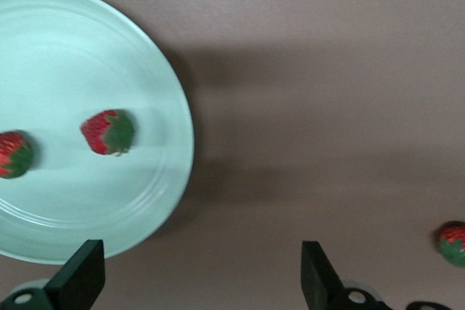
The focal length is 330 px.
Prompt: how much further does the gripper need to advance to be level with the plate at 43,57
Response: 70 millimeters

Prompt: What's the horizontal offset of the small red strawberry at 108,131 from the tool tip in this view?
Response: left by 66 millimeters

Prompt: Looking at the image, how far left or right of the fingertips is the plate at 43,57?
Response: left by 113 millimeters

Prompt: By how much should the gripper move forward to bring its tips level with the small red strawberry at 108,131?
Response: 57 millimeters

